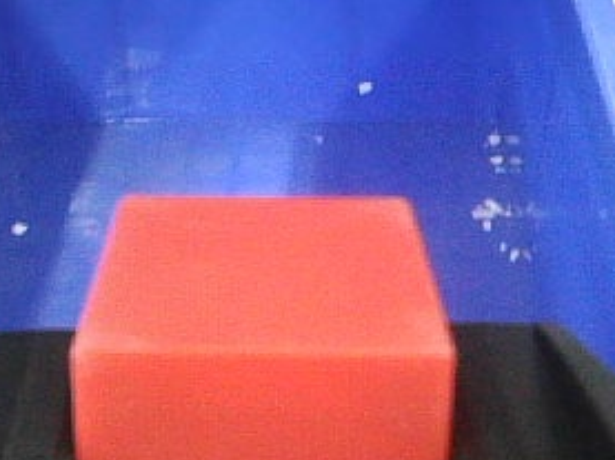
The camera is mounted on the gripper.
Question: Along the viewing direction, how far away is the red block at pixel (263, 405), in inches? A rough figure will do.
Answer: around 4 in

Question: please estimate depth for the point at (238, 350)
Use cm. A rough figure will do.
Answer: around 10 cm

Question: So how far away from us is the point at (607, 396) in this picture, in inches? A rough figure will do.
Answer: around 4 in

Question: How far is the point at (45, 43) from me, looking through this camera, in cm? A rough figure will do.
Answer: around 62 cm

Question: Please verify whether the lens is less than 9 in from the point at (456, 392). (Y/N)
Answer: Y

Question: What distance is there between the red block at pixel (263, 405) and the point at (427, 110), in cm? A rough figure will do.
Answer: around 54 cm

